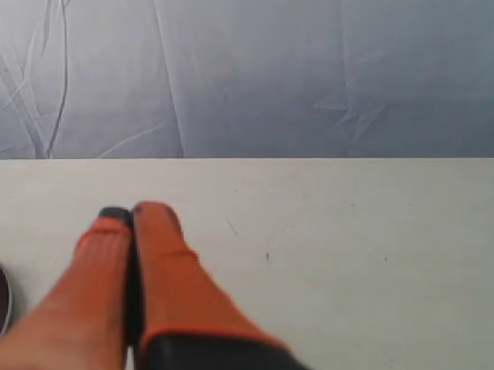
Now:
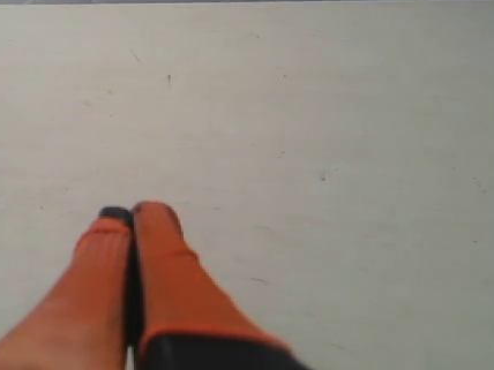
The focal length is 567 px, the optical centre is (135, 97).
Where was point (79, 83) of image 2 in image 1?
hidden
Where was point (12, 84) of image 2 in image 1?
hidden
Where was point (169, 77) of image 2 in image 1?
[268, 256]
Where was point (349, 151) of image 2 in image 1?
[459, 361]
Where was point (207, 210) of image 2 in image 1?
out of view
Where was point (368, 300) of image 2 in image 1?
out of view
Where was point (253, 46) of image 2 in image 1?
[349, 218]
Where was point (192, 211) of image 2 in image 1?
out of view
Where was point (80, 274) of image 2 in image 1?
on the gripper
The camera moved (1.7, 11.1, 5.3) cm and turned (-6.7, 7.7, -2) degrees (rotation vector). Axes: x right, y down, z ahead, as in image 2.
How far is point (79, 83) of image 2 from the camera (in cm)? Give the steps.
Match in image 1: hidden, so can't triangulate
Depth ≈ 53.9 cm
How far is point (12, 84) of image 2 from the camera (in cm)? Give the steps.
Match in image 1: hidden, so can't triangulate
Depth ≈ 54.9 cm
